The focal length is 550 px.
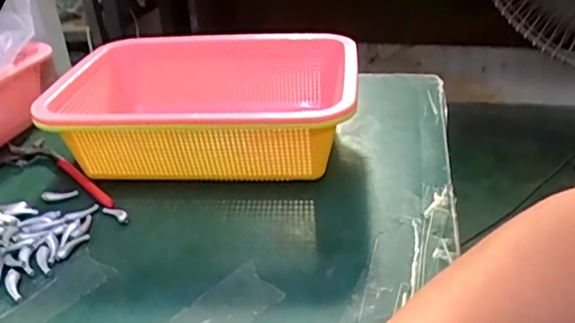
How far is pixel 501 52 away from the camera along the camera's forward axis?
2341 millimetres

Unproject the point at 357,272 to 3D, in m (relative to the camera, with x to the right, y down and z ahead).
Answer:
(0.048, 0.076, 0.375)

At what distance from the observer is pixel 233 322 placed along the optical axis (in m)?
0.341

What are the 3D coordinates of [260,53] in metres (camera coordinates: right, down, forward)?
(-0.029, -0.114, 0.581)

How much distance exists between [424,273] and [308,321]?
3.57 inches

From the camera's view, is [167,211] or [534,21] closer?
[167,211]

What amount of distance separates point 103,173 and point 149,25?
1576mm

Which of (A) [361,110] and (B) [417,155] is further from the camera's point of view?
(A) [361,110]

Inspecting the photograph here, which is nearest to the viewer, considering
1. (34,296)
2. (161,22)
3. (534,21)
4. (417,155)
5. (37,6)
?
(34,296)

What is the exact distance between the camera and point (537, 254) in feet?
0.932

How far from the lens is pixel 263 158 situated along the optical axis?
44.9 centimetres

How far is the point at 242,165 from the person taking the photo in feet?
1.507

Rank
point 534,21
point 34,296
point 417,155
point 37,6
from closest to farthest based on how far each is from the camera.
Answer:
point 34,296, point 417,155, point 37,6, point 534,21

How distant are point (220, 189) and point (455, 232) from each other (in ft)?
0.640

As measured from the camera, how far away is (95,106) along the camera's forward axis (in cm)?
55.9

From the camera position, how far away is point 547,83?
2.627 m

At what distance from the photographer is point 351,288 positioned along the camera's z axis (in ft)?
1.190

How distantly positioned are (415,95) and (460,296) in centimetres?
36.4

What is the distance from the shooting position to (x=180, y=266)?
0.392 metres

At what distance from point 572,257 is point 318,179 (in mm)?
224

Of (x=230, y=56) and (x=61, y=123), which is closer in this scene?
(x=61, y=123)

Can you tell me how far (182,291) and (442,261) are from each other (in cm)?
17.8

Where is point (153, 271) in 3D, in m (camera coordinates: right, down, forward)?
(-0.095, 0.078, 0.388)
